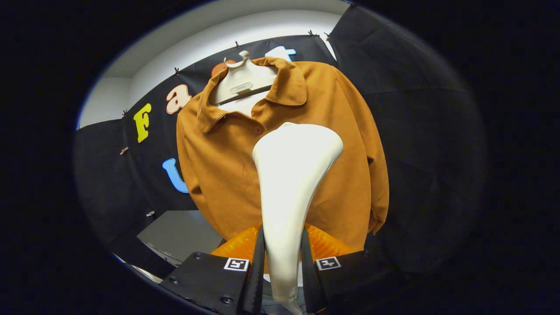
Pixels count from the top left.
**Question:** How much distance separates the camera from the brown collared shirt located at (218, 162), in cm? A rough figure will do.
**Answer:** Approximately 26 cm

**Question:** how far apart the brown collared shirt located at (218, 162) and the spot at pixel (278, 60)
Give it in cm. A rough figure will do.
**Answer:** Approximately 26 cm

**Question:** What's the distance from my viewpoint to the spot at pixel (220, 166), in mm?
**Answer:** Approximately 261 mm

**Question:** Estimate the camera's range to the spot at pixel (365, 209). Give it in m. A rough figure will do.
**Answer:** Approximately 0.24 m

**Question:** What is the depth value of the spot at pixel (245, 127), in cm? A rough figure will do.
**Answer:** Approximately 23 cm

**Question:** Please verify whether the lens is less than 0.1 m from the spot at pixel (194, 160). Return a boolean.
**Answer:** False

